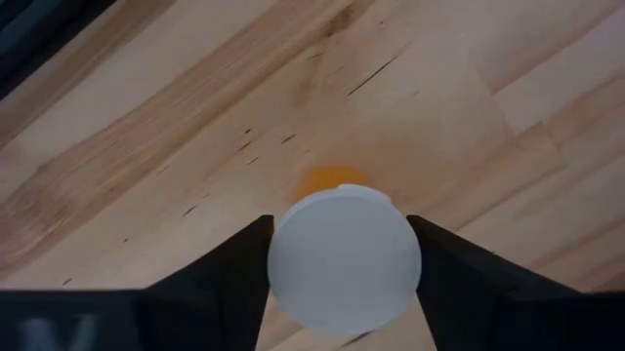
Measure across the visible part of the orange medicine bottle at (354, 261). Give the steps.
Actual size ≈ 4.3 cm
Opposite edges: (281, 220), (412, 295)
Size in pixels = √((412 - 281)² + (295 - 220)²) = 151 px
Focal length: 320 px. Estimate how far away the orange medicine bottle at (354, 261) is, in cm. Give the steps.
Depth = focal length × actual size / size in pixels = 320 × 4.3 / 151 = 9.1 cm
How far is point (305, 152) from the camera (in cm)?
15.0
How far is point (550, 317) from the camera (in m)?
0.050
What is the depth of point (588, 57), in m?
0.139
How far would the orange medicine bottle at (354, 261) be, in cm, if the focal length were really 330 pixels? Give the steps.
Depth = focal length × actual size / size in pixels = 330 × 4.3 / 151 = 9.4 cm
